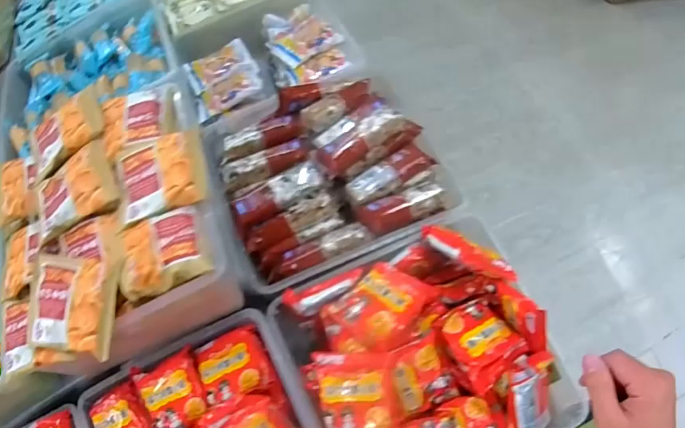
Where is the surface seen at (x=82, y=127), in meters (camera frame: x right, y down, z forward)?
(-0.315, -0.118, 0.532)

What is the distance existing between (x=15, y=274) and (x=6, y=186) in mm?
134

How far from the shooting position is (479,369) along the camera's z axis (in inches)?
20.15

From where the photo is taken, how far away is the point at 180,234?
0.48m

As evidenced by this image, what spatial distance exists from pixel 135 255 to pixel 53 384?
0.30 meters

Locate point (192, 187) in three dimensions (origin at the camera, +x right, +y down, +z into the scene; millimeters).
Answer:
(-157, -32, 498)

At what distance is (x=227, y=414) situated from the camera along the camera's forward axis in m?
0.53

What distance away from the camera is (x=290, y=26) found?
91.6 cm

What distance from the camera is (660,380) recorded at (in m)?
0.31

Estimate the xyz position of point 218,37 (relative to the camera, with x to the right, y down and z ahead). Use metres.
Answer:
(-0.256, -0.372, 0.943)

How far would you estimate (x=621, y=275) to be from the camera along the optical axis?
155.2 centimetres

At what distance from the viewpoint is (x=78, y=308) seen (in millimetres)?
432

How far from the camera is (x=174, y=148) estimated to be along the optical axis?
0.51 meters

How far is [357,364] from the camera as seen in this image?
51.8 cm
